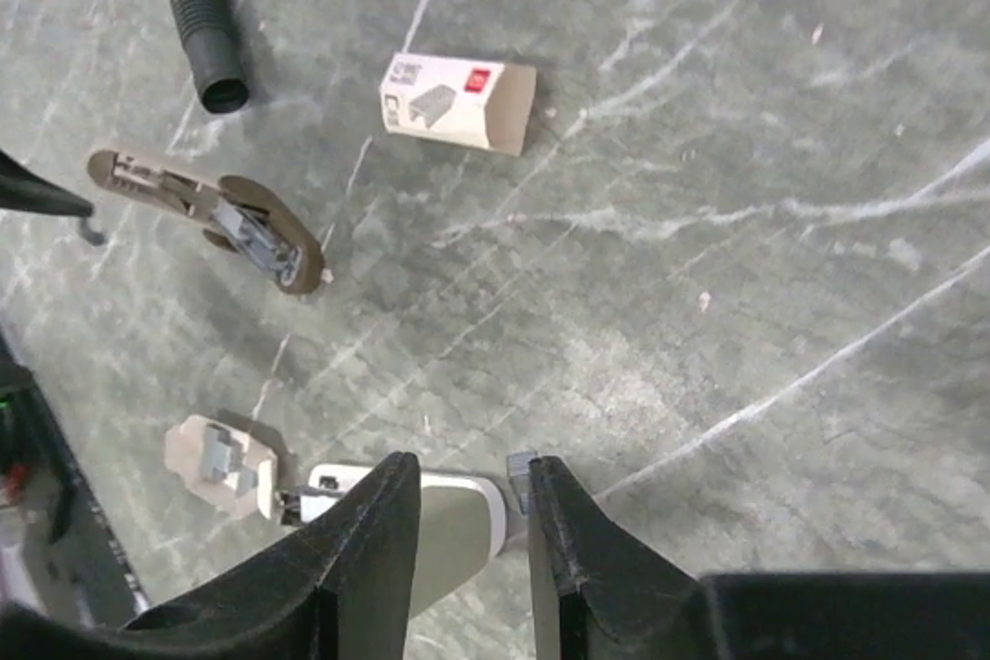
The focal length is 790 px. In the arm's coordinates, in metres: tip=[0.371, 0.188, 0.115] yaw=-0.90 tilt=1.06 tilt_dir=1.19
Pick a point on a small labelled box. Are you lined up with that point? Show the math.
Small labelled box: at (453, 99)
Where the gripper would land if it went straight down: (724, 436)
Offset right in the picture ≈ -0.084 m
Offset up in the picture ≈ 0.109 m
Picture right, in the arm's axes = (cos(yaw), sin(yaw)) = (cos(-0.90), sin(-0.90)) = (0.622, -0.783)
Picture up, in the arm's axes = (-sin(yaw), cos(yaw)) = (0.783, 0.622)
Move = offset right × picture right + offset up × picture up = -0.084 × (0.622, -0.783) + 0.109 × (0.783, 0.622) = (0.033, 0.134) m
Target = tip + move = (0.371, 0.188) + (0.033, 0.134) = (0.404, 0.322) m
Length of the move = √(0.033² + 0.134²) = 0.138 m
Lined up (within 0.02 m)? 0.138 ≥ 0.02, so no
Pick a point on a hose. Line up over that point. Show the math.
Hose: at (206, 26)
Where the gripper would land if it went straight down: (724, 436)
Offset right in the picture ≈ -0.243 m
Offset up in the picture ≈ 0.178 m
Picture right, in the arm's axes = (cos(yaw), sin(yaw)) = (cos(-0.90), sin(-0.90)) = (0.622, -0.783)
Picture up, in the arm's axes = (-sin(yaw), cos(yaw)) = (0.783, 0.622)
Move = offset right × picture right + offset up × picture up = -0.243 × (0.622, -0.783) + 0.178 × (0.783, 0.622) = (-0.012, 0.301) m
Target = tip + move = (0.371, 0.188) + (-0.012, 0.301) = (0.359, 0.489) m
Length of the move = √((-0.012)² + 0.301²) = 0.301 m
Lined up before the move (within 0.02 m)? 0.301 ≥ 0.02, so no
